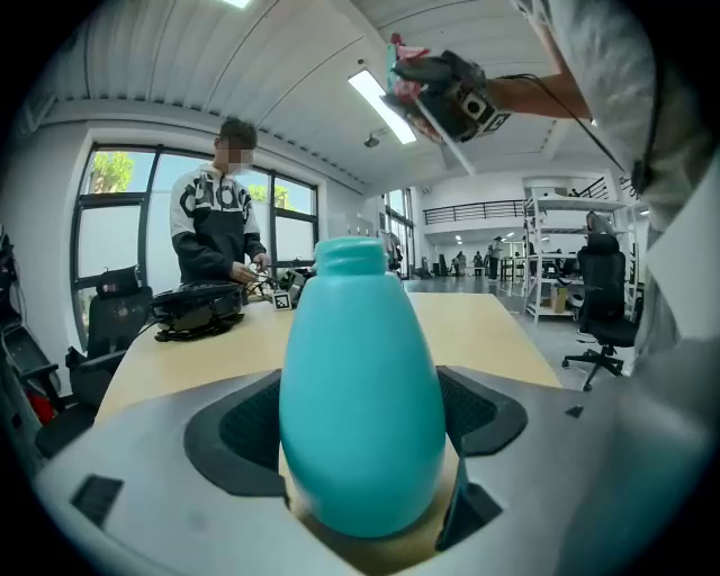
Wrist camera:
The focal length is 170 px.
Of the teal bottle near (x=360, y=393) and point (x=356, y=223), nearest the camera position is the teal bottle near (x=360, y=393).
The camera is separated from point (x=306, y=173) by 8.1 ft.
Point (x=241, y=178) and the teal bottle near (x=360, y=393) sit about 9.9 ft from each other.
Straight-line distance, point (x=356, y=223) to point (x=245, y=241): 7.6 ft.
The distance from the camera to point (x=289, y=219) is 8.5 ft.
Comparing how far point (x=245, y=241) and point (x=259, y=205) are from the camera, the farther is point (x=259, y=205).
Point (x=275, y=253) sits 7.9 ft from the camera.
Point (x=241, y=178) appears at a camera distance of 6.2 ft.
